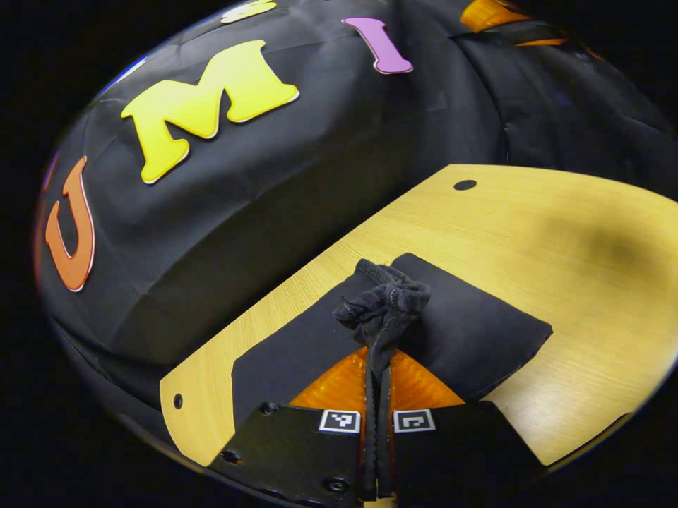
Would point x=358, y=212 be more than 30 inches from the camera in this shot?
No.
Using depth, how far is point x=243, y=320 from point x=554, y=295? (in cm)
About 51.0 centimeters, straight-line.
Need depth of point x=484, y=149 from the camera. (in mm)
Depth: 556 millimeters.
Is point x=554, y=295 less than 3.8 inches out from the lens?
No.
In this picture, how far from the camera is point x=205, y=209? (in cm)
Maybe 34.2 centimeters.
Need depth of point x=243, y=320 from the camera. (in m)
Approximately 0.422 meters.
